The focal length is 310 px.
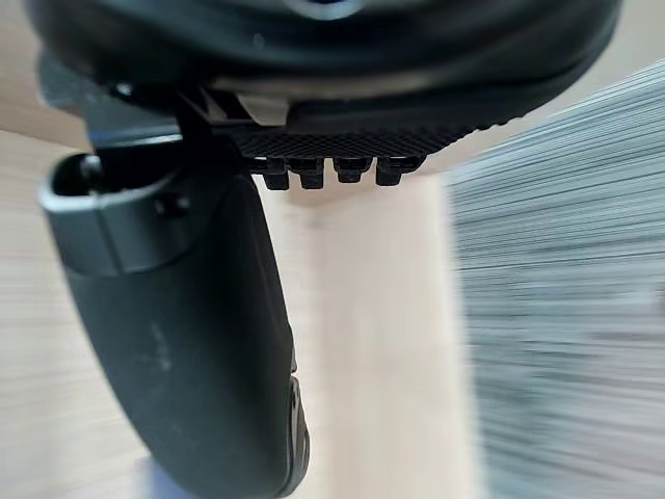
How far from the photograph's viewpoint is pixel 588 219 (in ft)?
1.682

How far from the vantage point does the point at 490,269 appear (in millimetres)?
611

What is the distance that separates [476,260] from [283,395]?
24.73 inches

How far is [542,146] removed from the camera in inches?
22.33

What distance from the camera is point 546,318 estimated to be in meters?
0.544

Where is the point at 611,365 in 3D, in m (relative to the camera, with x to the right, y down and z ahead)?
(0.422, 0.176, 0.480)

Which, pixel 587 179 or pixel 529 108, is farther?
pixel 587 179

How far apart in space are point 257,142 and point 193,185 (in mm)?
37

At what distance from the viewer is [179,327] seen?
0.166 feet

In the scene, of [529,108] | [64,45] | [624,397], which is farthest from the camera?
[624,397]

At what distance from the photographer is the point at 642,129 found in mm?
474

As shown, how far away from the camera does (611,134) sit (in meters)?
0.500

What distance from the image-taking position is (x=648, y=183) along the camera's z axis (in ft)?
1.524

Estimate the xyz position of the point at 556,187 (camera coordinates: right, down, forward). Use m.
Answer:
(0.381, -0.110, 0.548)

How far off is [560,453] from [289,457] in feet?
2.113

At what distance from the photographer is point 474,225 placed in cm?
63.8

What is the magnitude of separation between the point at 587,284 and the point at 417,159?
1.751ft

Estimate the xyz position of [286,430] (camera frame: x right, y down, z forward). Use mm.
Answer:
(-12, 43, 76)

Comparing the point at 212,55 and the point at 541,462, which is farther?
the point at 541,462

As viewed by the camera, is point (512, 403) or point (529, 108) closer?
point (529, 108)

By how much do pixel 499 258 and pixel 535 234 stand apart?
7.4cm

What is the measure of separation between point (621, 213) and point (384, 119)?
60.2 cm

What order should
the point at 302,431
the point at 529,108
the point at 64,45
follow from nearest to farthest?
the point at 64,45 → the point at 529,108 → the point at 302,431
